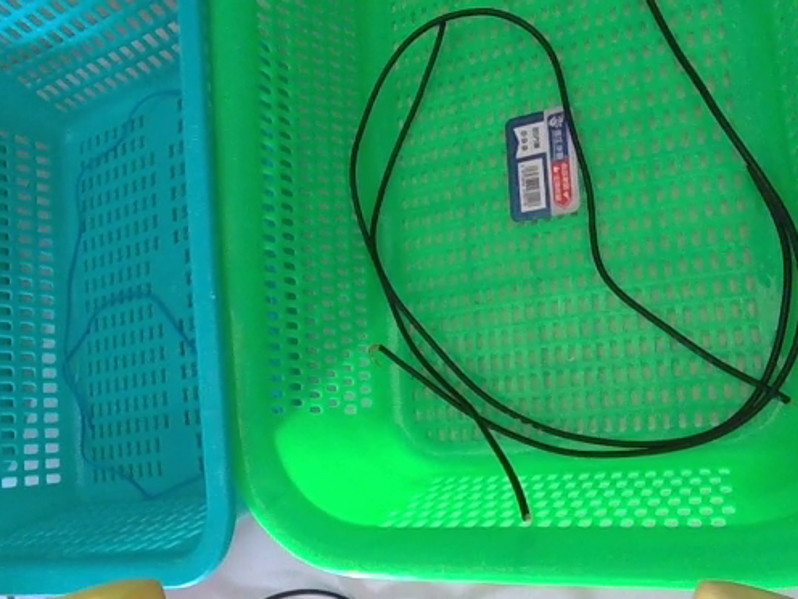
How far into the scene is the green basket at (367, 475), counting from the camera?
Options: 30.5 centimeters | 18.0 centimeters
30.5 centimeters

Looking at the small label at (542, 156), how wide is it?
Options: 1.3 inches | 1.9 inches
1.3 inches

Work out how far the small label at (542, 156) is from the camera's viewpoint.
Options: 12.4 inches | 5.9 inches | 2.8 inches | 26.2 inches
12.4 inches

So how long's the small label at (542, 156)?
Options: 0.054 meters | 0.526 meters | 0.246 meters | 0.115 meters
0.054 meters

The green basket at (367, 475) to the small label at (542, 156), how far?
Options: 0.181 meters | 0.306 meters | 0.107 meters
0.181 meters

